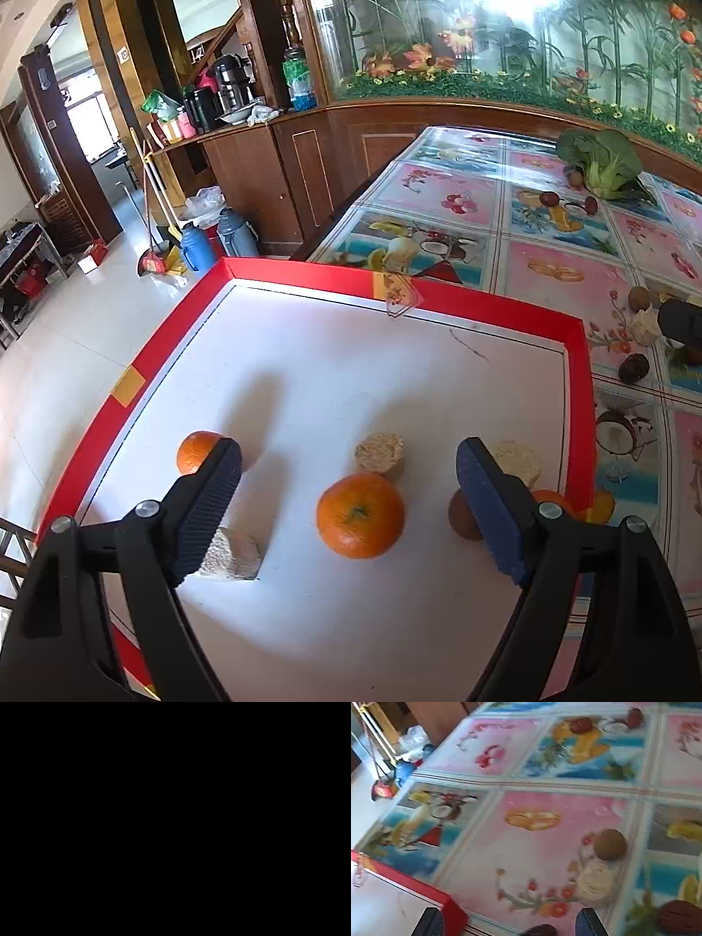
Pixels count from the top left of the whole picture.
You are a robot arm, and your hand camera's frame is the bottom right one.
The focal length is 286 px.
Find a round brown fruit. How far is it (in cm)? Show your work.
Pixel: (610, 843)
Endpoints: (607, 828), (612, 862)
Size in the image = √((612 − 607)² + (862 − 828)²) = 34 px
Real size ≈ 2.2 cm
Depth = focal length × real size ÷ size in the image = 286 × 2.2 ÷ 34 = 18.5 cm
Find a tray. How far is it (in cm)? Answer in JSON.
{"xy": [457, 919], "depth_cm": 18.5}
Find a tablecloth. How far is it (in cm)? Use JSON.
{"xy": [540, 850], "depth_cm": 21.9}
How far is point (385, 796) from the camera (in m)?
2.125
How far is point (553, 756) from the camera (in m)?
0.293
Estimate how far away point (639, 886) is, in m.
0.167
